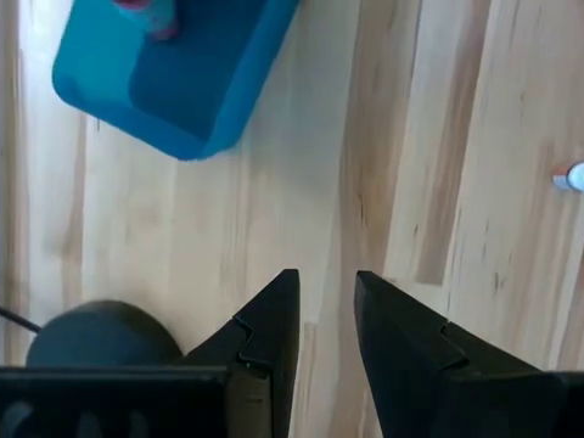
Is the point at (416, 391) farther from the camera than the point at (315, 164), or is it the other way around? the point at (315, 164)
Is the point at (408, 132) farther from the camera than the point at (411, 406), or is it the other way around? the point at (408, 132)
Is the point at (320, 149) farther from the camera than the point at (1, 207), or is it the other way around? the point at (1, 207)
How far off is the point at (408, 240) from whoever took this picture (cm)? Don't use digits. thirty centimetres
